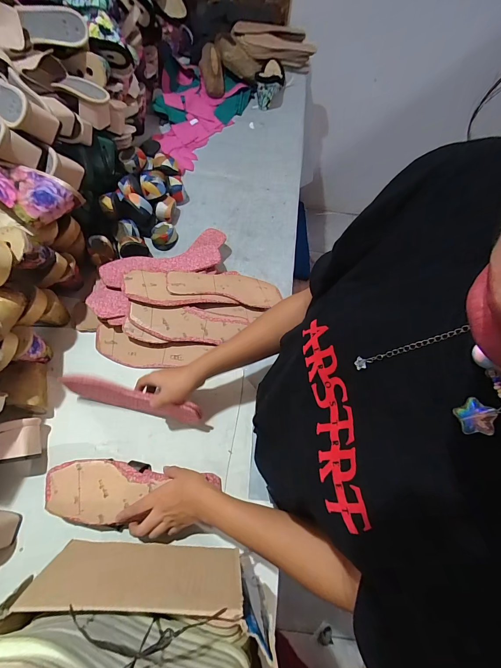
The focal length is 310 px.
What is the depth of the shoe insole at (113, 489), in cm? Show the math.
Edge pixels: (46, 482), (165, 482)
Real size ≈ 19.0 cm
Size in the image = 165 − 46 = 119 px
Depth = focal length × real size ÷ size in the image = 310 × 19.0 ÷ 119 = 49.5 cm
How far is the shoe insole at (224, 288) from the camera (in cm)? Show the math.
Edge pixels: (166, 278), (281, 297)
Real size ≈ 24.8 cm
Size in the image = √((281 − 166)² + (297 − 278)²) = 117 px
Depth = focal length × real size ÷ size in the image = 310 × 24.8 ÷ 117 = 65.7 cm
